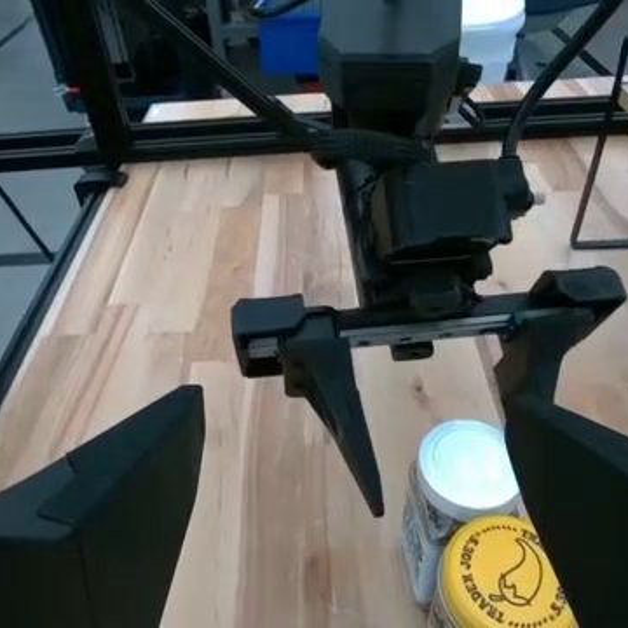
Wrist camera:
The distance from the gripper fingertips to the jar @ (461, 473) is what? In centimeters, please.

About 14.8 cm

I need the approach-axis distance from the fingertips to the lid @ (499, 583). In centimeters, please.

About 5.9 cm

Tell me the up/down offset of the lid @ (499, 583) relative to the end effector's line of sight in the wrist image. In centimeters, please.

Down by 10.4 cm

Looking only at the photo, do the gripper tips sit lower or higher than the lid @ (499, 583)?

Higher

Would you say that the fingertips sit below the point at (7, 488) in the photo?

No

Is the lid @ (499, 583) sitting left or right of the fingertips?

Right

